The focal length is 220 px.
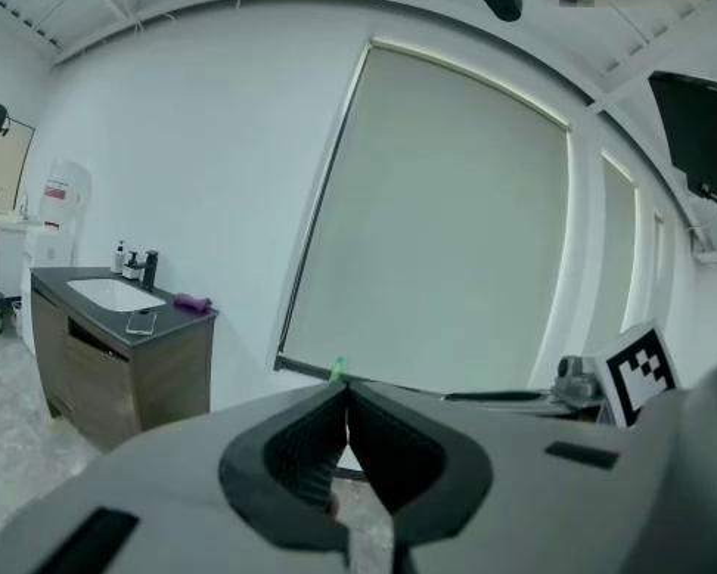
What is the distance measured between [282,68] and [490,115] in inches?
50.17

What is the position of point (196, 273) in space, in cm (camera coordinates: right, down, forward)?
(-74.8, -5.2, 88.8)

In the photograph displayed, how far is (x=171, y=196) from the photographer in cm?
84.2

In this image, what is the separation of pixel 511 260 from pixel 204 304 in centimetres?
161.4

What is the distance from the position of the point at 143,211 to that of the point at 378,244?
4.159ft

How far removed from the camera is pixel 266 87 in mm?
815

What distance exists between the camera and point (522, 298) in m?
1.20

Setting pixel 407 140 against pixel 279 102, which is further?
pixel 407 140

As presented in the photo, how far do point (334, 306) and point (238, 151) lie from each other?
0.89m

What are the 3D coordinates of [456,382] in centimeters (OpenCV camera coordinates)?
(57.9, 57.0, 122.2)

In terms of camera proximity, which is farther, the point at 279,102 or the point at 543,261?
the point at 543,261

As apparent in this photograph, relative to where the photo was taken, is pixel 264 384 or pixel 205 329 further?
pixel 264 384

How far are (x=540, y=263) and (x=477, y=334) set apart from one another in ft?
2.03

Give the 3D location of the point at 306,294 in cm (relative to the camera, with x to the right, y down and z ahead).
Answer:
(-26.8, 4.0, 112.0)

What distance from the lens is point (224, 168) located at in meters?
0.85

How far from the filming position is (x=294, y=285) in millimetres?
1111

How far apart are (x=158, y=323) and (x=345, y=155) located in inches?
44.58

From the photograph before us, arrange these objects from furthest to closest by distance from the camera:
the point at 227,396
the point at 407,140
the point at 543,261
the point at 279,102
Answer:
1. the point at 543,261
2. the point at 407,140
3. the point at 227,396
4. the point at 279,102

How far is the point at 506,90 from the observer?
1061mm

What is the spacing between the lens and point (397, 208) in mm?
1105

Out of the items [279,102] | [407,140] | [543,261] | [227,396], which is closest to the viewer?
[279,102]

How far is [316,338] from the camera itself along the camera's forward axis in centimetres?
114.5

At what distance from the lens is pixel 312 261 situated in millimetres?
1105
